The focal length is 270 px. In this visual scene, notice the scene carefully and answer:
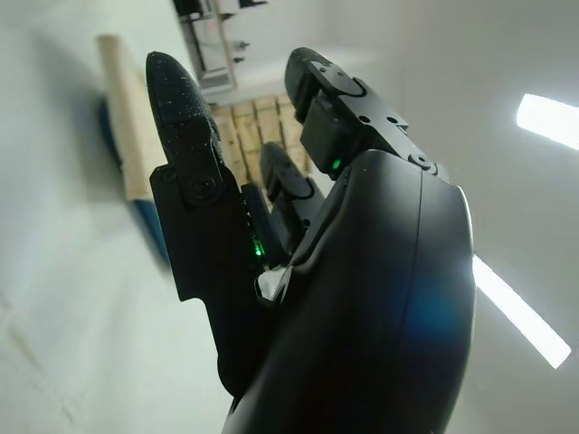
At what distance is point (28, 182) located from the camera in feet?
0.460

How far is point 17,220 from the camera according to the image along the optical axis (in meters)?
0.128

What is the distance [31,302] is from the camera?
125mm

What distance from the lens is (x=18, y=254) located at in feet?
0.408

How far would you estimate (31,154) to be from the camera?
147mm

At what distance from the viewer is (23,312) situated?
4.70 inches
